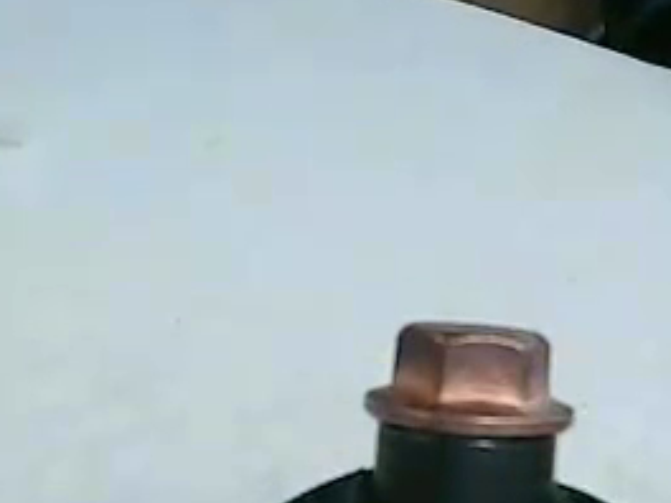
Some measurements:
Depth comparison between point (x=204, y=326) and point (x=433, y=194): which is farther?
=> Point (x=433, y=194)
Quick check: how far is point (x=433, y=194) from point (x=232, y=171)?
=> ~0.067 m
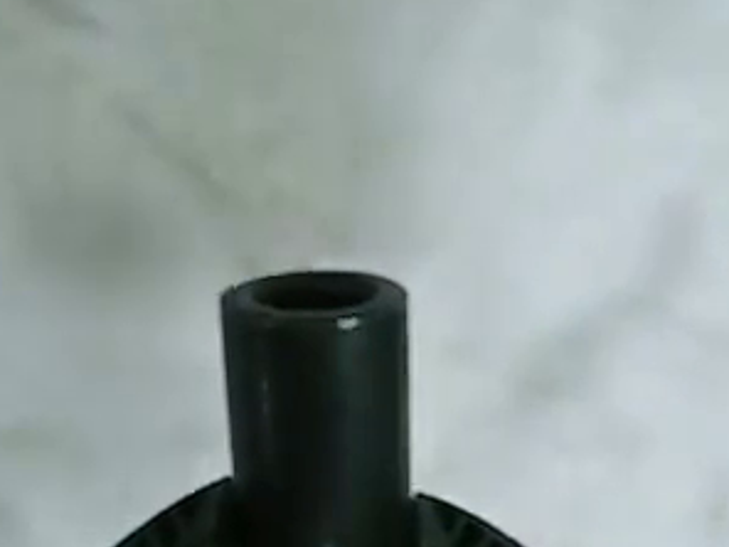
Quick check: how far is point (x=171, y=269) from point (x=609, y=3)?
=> ~0.063 m
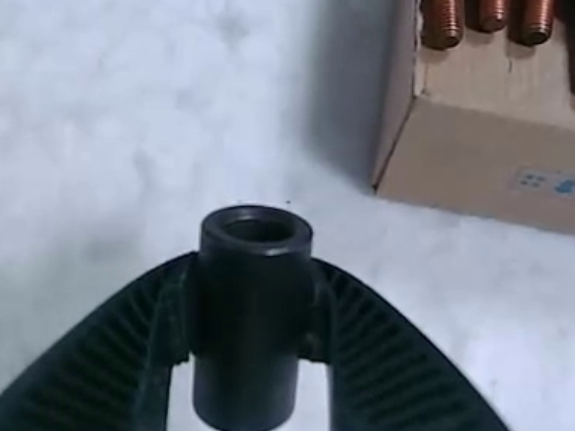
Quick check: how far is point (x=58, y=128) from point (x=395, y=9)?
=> ~0.115 m
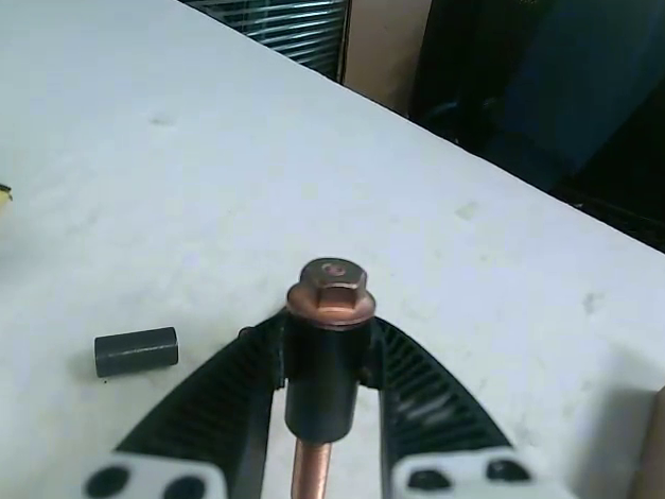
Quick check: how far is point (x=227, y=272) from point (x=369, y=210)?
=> ~0.120 m
